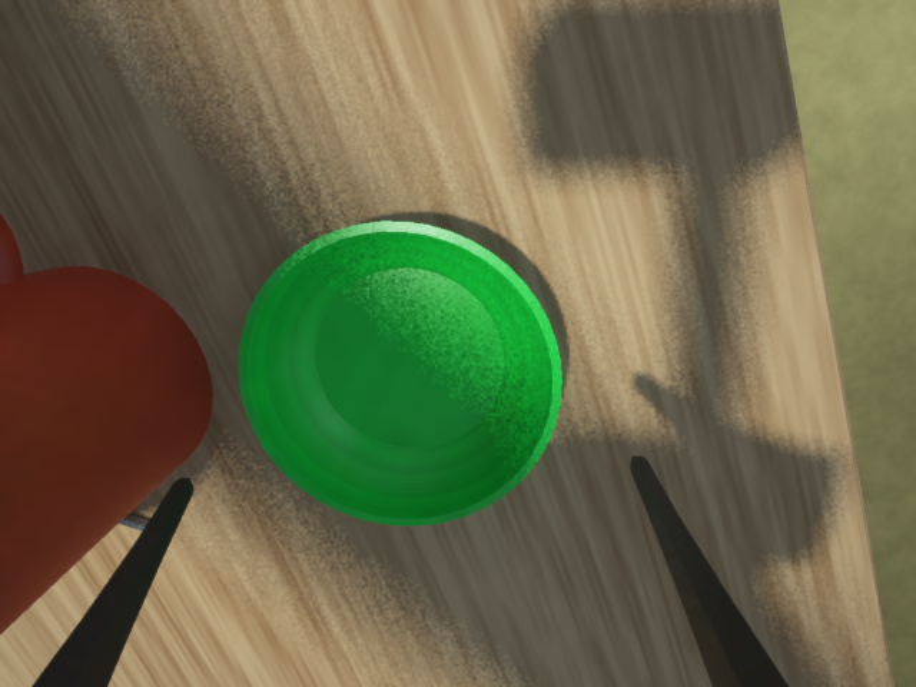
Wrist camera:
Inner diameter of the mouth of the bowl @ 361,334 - 4 inches
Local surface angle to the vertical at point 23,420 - 0 degrees
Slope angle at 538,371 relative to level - 60 degrees
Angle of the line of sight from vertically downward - 18 degrees
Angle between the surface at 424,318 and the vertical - 90 degrees
